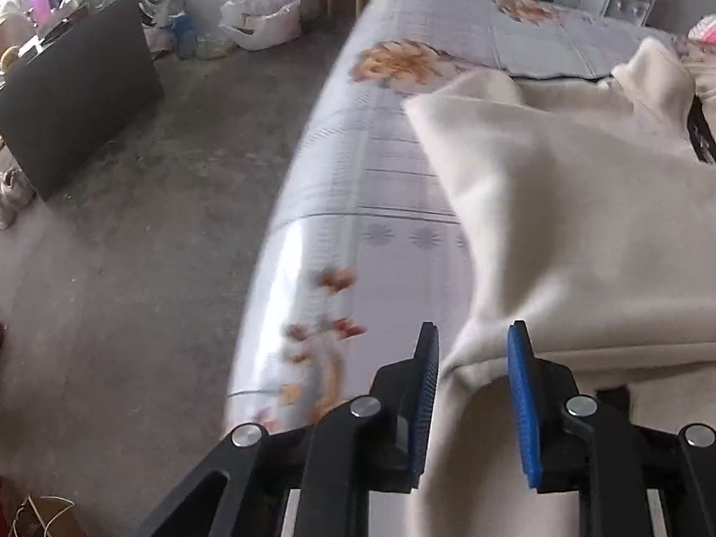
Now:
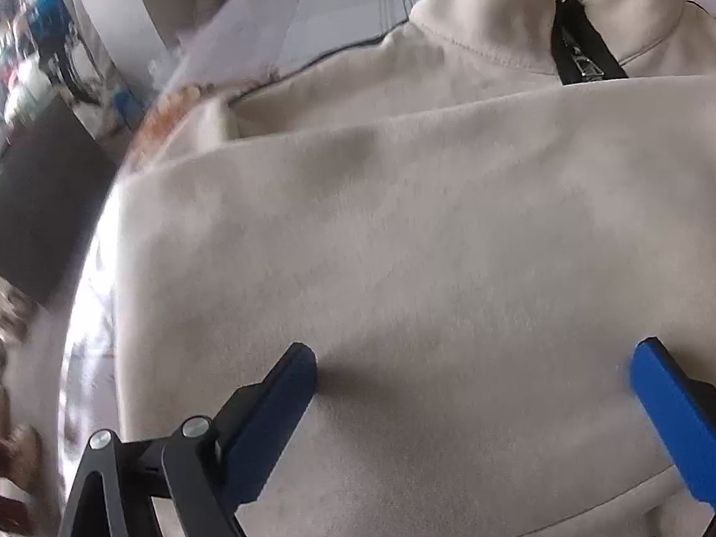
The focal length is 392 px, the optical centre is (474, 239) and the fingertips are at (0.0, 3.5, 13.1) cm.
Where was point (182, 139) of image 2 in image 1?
[472, 85]
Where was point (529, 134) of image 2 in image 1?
[695, 182]
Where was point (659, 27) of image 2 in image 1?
out of view
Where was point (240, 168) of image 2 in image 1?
[546, 126]
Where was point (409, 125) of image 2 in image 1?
[638, 146]
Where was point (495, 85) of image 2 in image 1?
[659, 135]
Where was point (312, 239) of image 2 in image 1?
[596, 183]
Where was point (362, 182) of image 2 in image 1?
[620, 168]
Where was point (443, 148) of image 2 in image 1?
[657, 170]
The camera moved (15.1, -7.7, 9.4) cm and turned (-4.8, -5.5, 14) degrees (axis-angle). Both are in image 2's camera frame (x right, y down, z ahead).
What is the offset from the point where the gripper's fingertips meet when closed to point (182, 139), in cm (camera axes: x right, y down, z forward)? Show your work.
Match in image 1: (472, 85)
Lens distortion: too large to triangulate
Depth by eye ≈ 16.3 cm
Right of the camera ≈ -15.8 cm
Down from the camera ≈ -5.4 cm
Offset = (right, down, depth) − fingertips = (-15.8, -5.4, 16.3) − (0.0, 3.5, 13.1) = (-15.8, -8.9, 3.2) cm
Is that point where the fingertips would close? no
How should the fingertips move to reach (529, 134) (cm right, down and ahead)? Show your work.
Match in image 1: (695, 182)
Lens distortion: too large to triangulate
Depth by eye ≈ 15.2 cm
Right of the camera = (x − centre x) × depth / focal length = (529 − 474) × 15.2 / 392 = 2.1 cm
Down from the camera = (y − centre y) × depth / focal length = (134 − 239) × 15.2 / 392 = -4.1 cm
Offset = (right, down, depth) − fingertips = (2.1, -4.1, 15.2) − (0.0, 3.5, 13.1) = (2.1, -7.6, 2.1) cm
Is that point where the fingertips would close? no
